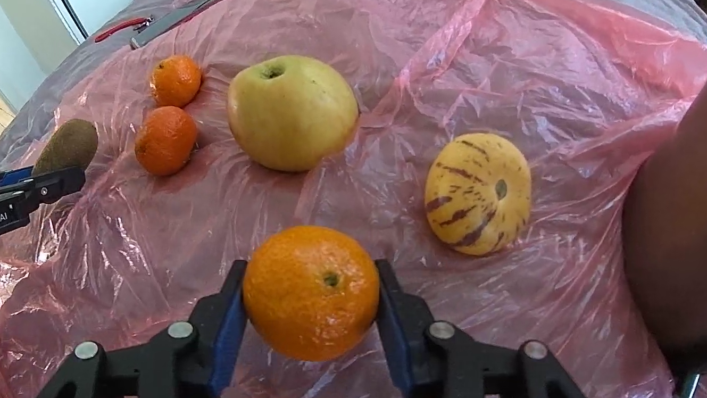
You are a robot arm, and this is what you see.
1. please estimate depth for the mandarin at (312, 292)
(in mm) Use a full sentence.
The z-distance from the camera to the mandarin at (312, 292) is 92mm.
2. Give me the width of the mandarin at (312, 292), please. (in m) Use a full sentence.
The width of the mandarin at (312, 292) is 0.043m.
